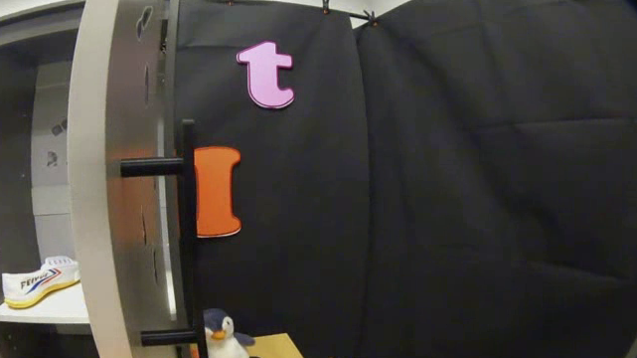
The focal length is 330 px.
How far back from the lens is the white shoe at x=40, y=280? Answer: Looks like 393 mm.
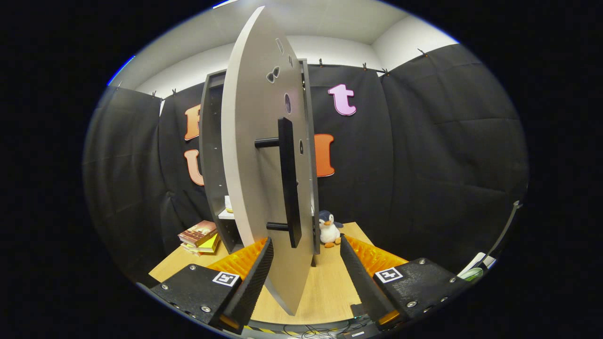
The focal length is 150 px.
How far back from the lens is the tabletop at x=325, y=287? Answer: Looks like 425 mm.
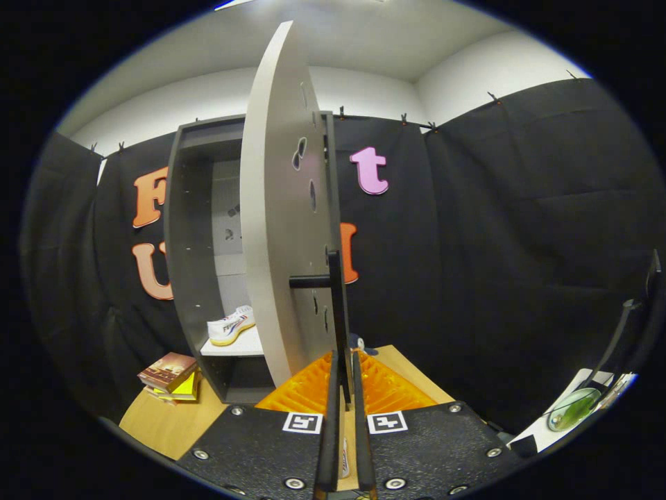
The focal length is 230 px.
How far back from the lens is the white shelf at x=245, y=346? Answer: Looks like 470 mm.
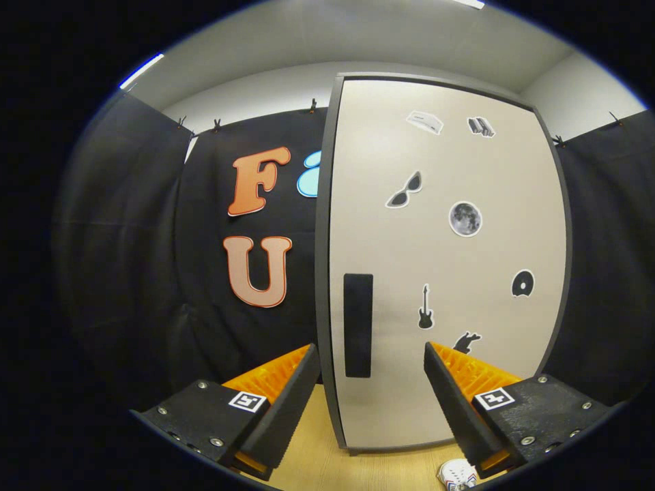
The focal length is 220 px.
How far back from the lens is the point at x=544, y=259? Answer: Looks like 197 mm.
